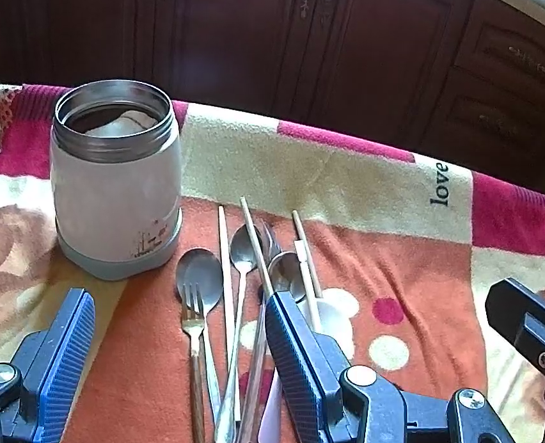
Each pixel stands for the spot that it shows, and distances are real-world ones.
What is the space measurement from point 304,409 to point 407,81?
3.587ft

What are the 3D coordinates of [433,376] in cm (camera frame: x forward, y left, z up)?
(30.3, -14.5, -13.0)

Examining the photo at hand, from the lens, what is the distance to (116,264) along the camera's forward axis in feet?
0.920

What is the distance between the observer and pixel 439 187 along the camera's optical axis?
424 millimetres

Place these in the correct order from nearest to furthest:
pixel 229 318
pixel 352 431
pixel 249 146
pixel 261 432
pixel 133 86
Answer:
pixel 352 431, pixel 261 432, pixel 133 86, pixel 229 318, pixel 249 146

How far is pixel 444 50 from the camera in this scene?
3.088 ft

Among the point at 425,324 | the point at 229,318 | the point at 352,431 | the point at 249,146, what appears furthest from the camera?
the point at 249,146

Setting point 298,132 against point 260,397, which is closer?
point 260,397

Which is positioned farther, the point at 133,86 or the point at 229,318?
the point at 229,318

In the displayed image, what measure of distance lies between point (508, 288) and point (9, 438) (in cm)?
15.4

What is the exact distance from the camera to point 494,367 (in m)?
0.320

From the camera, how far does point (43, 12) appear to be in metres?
0.877

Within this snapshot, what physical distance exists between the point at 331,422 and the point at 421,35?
1.074m

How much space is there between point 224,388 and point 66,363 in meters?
0.191

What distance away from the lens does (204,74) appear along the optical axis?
104.2 centimetres

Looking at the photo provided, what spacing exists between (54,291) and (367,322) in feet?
0.850

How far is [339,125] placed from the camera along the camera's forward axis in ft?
3.714

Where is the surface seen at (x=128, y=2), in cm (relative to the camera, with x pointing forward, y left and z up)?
(88.7, 35.6, 58.8)

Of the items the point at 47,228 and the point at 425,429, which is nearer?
the point at 425,429

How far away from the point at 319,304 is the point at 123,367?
156 mm

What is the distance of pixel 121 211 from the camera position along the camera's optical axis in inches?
9.83

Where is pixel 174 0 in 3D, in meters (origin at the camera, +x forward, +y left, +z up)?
(0.889, 0.227, 0.576)

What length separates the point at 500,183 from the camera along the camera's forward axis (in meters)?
0.447
